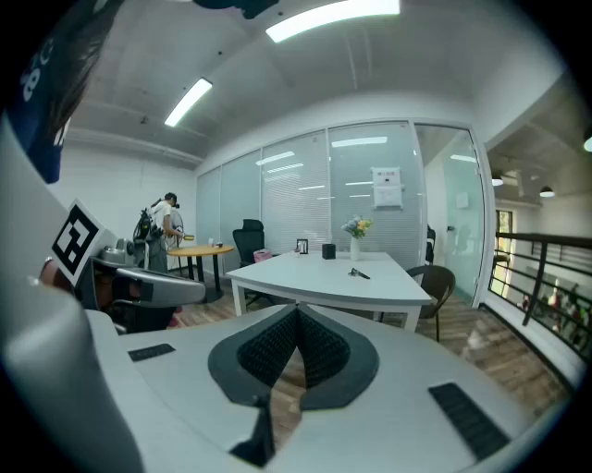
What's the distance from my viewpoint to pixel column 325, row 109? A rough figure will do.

1.6 meters

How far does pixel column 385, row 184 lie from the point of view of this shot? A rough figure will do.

1.4 meters

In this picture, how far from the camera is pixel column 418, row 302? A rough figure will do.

0.4 meters

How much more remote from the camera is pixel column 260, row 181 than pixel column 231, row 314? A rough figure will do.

0.6 meters

